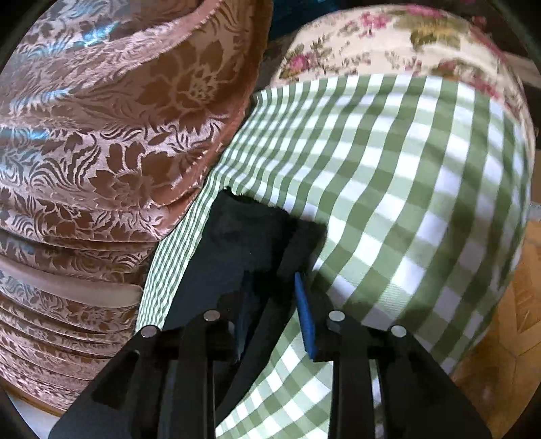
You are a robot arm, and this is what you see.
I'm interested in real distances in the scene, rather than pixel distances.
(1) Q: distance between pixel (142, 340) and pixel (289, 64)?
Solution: 383 millimeters
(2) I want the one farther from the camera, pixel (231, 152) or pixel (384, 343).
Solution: pixel (231, 152)
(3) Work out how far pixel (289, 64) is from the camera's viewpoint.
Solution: 265 millimeters
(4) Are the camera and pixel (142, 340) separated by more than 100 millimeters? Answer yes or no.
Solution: no
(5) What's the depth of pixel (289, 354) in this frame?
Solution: 130 millimeters
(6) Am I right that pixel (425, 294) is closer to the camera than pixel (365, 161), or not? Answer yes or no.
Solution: yes
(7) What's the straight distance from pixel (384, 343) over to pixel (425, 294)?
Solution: 39 millimeters
